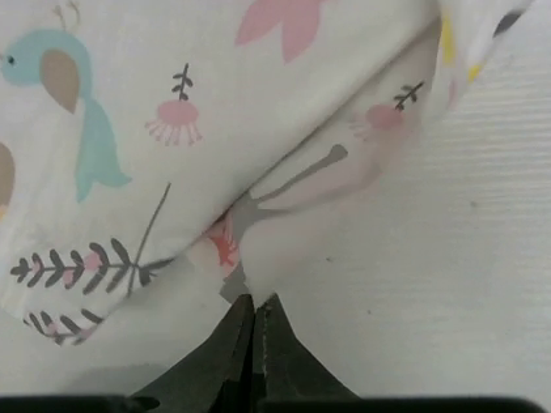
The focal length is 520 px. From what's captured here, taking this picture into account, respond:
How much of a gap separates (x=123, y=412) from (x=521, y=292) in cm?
19.1

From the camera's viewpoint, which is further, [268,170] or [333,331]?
[333,331]

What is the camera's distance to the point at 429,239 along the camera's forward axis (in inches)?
7.78

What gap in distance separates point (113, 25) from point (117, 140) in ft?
0.141

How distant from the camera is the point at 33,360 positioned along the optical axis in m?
0.269

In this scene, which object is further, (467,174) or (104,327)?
(104,327)

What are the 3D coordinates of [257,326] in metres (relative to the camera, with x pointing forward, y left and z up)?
(0.117, 0.004, -0.028)

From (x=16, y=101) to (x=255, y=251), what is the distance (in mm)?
116

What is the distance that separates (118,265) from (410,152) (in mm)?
122

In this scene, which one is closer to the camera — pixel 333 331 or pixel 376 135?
pixel 376 135

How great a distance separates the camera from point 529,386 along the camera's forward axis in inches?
7.97

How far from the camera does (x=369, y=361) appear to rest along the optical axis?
218mm

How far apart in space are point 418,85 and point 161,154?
0.097 metres

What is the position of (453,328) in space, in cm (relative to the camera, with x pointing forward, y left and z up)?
(20.4, -7.1, -4.9)

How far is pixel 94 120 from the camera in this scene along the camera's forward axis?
0.205 metres

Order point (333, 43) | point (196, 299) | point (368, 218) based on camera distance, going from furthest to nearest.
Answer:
point (196, 299) > point (368, 218) > point (333, 43)

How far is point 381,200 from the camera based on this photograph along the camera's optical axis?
0.651ft

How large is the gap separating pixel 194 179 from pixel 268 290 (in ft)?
0.190

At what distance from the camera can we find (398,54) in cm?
17.8

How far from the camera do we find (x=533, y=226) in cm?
18.6

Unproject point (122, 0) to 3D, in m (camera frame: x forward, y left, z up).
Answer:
(0.197, 0.057, 0.077)

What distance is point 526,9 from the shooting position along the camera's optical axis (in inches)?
6.64

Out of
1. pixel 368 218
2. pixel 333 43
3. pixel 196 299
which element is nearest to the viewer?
pixel 333 43
